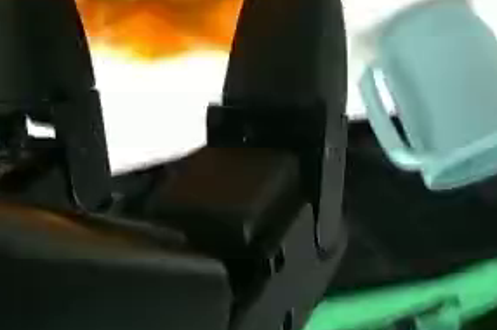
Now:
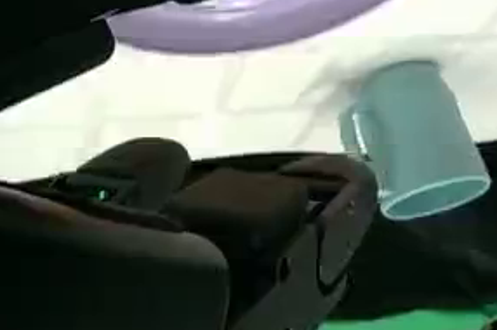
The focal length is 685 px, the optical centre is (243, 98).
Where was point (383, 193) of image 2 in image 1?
[420, 160]
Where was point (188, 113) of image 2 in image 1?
[184, 99]
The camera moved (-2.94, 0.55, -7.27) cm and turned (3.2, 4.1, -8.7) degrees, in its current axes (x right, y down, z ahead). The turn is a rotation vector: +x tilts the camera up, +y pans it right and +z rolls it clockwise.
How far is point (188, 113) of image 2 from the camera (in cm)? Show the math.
Match in image 1: (184, 99)
Lens distortion: small
Without the rotation = (184, 99) rotated by (-3.2, -4.1, 8.7) degrees = (132, 125)
Disparity in x = 132 - 188 = -56 px
Pixels from centre = 132 - 243 = -111 px
Depth = (focal length * move right - pixels from centre * move ahead) / disparity = (685 * (-2.94) - (-111) * (-7.27)) / (-56) = (-2013.9 - 806.97) / (-56) = -2820.87 / (-56) = 50.4 cm
